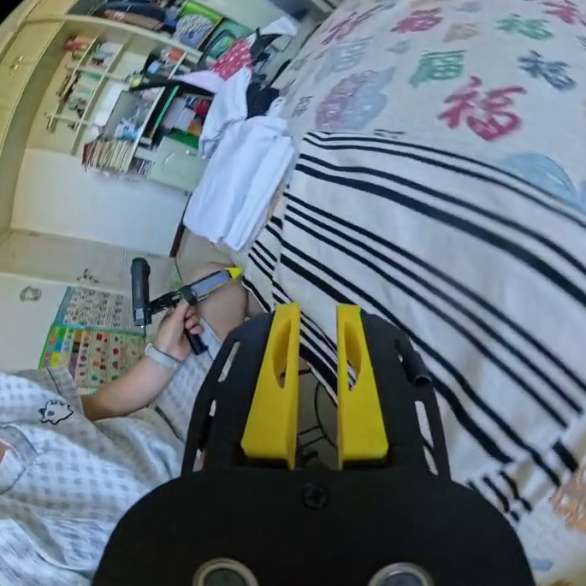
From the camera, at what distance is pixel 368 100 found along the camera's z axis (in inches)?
12.93

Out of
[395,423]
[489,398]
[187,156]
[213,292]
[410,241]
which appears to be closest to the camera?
[395,423]

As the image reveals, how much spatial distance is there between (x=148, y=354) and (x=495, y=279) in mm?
521

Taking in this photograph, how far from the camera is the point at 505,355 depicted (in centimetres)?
14.3

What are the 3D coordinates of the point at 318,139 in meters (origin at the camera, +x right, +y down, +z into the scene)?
(0.040, -0.284, 0.392)

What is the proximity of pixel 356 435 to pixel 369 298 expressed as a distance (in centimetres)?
22.1

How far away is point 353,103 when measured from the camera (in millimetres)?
354

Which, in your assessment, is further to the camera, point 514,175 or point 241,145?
point 241,145

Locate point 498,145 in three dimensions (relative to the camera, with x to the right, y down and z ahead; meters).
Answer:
(0.216, -0.170, 0.172)

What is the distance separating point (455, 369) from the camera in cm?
17.7

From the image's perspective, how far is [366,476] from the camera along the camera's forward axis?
4.3 centimetres

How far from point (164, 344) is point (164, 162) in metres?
2.165

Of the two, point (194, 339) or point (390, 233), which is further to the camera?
point (194, 339)

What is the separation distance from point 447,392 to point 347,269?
0.604 feet

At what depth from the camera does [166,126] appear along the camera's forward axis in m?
1.761

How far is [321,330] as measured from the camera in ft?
1.027

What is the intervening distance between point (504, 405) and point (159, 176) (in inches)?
101.21

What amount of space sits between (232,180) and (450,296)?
43.4cm

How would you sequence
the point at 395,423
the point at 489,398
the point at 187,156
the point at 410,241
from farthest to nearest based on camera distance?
the point at 187,156 > the point at 410,241 > the point at 489,398 > the point at 395,423

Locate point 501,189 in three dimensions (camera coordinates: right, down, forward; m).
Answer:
(0.199, -0.108, 0.166)

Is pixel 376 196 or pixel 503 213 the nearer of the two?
pixel 503 213

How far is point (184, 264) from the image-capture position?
2.615 meters

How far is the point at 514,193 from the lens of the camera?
0.155m
